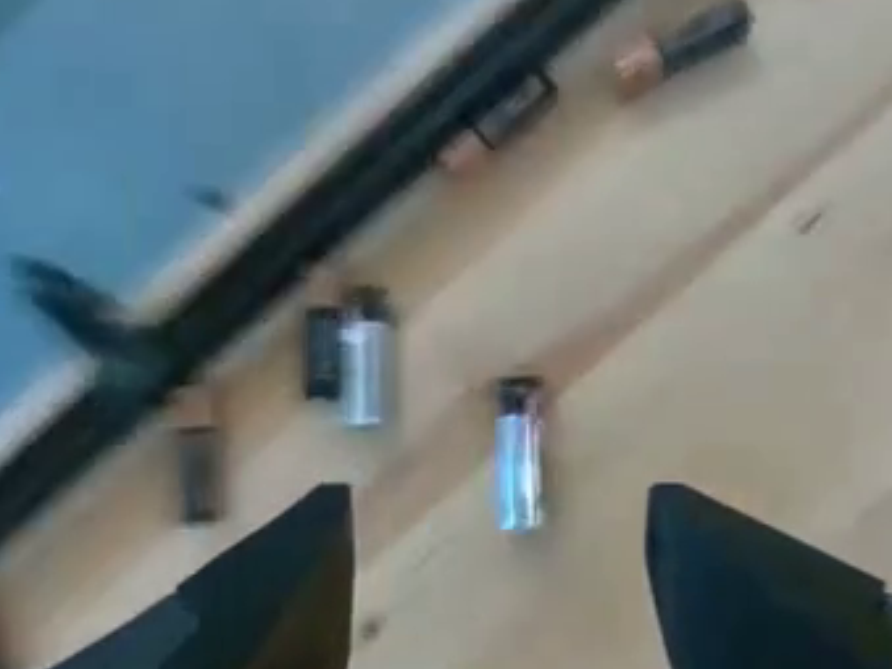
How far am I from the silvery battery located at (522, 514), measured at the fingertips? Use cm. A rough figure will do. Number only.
16
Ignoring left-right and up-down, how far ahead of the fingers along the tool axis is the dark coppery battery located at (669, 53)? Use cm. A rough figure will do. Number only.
22
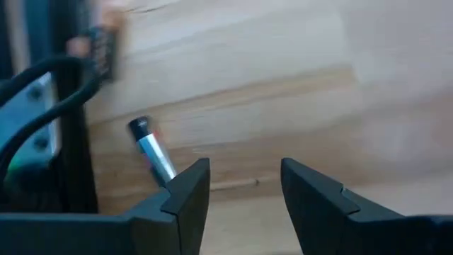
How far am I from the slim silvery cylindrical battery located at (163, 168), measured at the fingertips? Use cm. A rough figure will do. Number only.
6
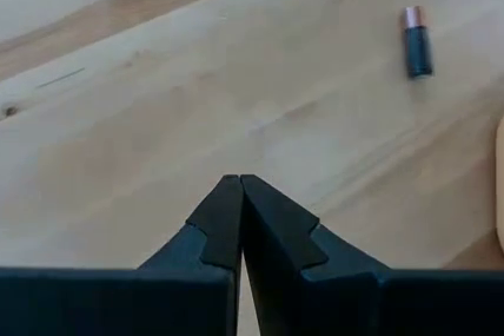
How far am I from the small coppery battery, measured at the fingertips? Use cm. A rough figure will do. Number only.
22
